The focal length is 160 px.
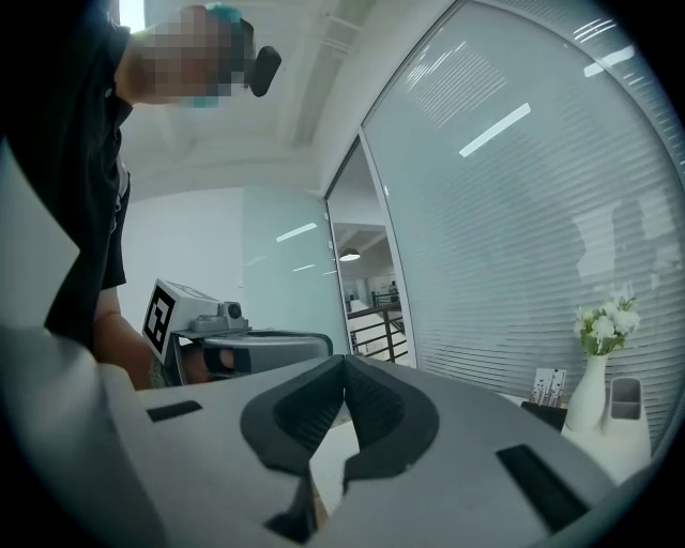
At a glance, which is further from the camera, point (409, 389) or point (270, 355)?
point (270, 355)

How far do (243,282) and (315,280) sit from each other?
659 millimetres

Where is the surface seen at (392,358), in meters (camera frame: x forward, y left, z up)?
(2.105, -0.688, -1.224)

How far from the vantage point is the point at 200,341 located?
10.9cm

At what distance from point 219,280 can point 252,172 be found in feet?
4.45

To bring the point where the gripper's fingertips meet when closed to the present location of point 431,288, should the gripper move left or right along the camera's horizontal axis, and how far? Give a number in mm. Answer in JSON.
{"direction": "right", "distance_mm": 386}

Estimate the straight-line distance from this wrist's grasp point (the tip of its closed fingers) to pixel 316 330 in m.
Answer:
1.46

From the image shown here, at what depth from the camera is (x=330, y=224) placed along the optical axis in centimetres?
174.9

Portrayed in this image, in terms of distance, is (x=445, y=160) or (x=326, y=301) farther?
(x=326, y=301)

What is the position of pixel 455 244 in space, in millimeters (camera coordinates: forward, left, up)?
(531, -416, 105)

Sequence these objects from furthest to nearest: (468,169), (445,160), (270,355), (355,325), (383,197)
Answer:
(355,325)
(383,197)
(445,160)
(468,169)
(270,355)

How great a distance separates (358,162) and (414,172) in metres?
0.85

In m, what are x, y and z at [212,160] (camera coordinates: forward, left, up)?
(1.424, 1.634, 1.399)

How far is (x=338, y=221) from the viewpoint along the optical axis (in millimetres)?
2014

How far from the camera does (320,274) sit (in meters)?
1.59

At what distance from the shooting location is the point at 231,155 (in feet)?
5.06

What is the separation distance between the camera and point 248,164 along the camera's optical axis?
162.8 cm

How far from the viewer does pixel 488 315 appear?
0.43 m

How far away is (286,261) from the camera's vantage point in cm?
146.7

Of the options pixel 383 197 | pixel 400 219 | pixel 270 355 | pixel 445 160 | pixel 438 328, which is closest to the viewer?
pixel 270 355

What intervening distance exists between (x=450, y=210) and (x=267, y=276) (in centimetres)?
140.8

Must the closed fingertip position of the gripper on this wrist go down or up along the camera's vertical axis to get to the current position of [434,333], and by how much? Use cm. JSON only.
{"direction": "down", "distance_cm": 21.9}

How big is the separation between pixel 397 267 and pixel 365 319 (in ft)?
4.68

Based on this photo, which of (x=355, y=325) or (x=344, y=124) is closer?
(x=344, y=124)

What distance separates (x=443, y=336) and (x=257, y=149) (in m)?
2.73

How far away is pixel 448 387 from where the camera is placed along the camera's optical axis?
2.45 inches

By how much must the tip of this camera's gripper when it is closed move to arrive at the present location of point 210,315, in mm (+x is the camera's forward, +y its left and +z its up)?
(34, 136, 7)
